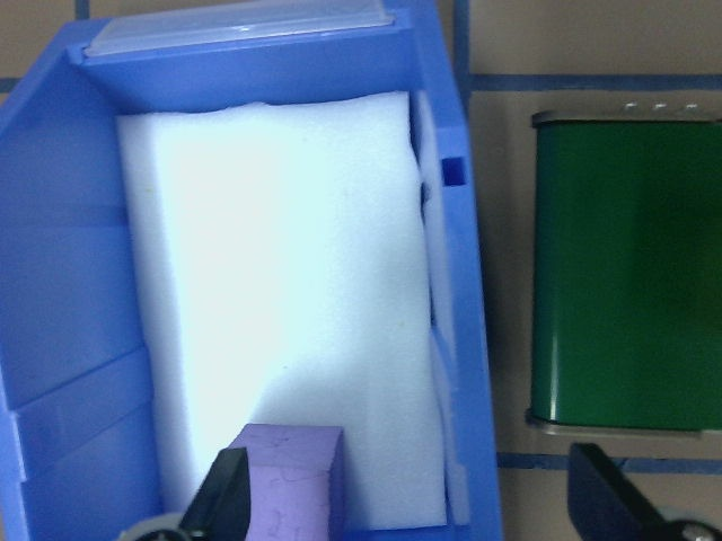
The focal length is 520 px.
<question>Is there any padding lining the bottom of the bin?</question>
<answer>Yes, there is.</answer>
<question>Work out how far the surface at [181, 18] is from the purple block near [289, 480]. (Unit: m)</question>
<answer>0.242 metres</answer>
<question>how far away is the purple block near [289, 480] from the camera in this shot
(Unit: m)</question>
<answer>0.249 metres</answer>
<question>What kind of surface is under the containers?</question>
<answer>They are on a tan surface marked with lines of blue tape.</answer>
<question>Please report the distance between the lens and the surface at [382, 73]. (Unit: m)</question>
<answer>0.282 metres</answer>
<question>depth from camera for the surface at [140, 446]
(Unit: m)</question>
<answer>0.298 metres</answer>
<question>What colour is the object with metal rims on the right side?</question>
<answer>The object with metal rims is dark green.</answer>
